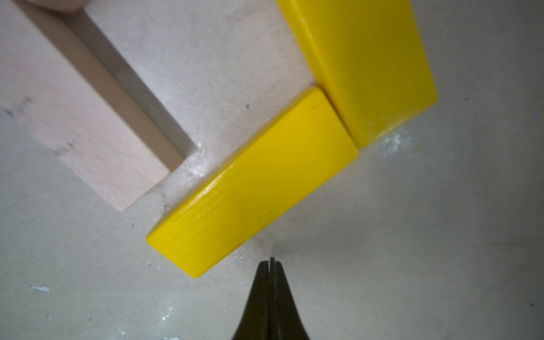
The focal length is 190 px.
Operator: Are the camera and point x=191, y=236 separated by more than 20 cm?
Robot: nope
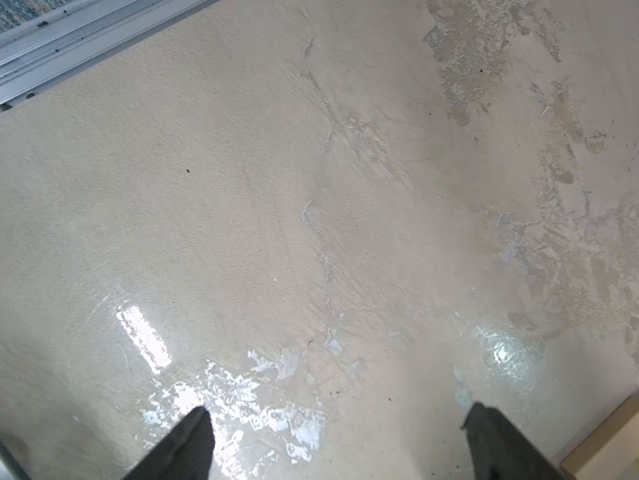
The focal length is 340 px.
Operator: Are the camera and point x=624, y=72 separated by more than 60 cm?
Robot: nope
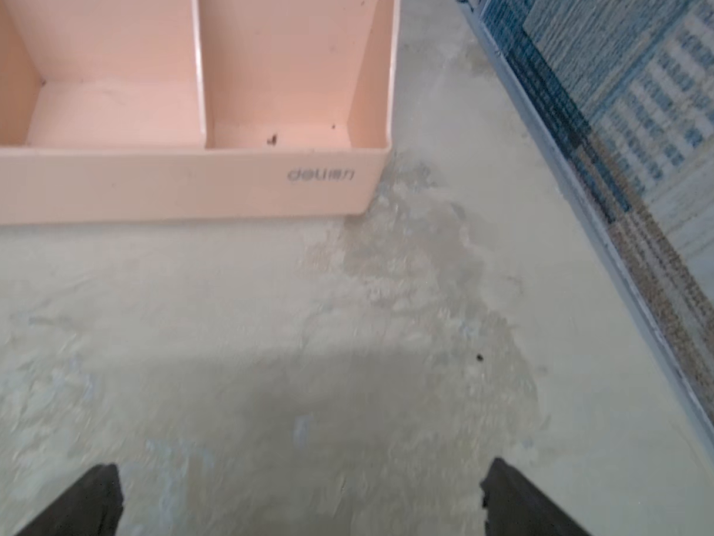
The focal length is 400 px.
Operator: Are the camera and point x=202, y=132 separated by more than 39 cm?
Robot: nope
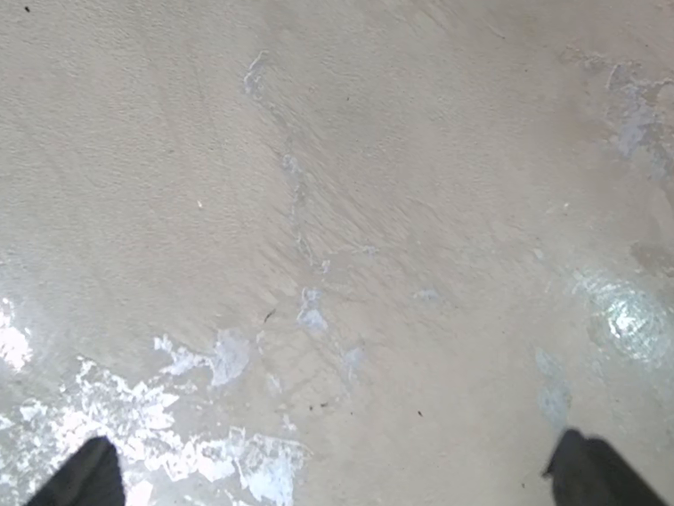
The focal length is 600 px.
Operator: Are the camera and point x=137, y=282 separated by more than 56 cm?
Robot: nope
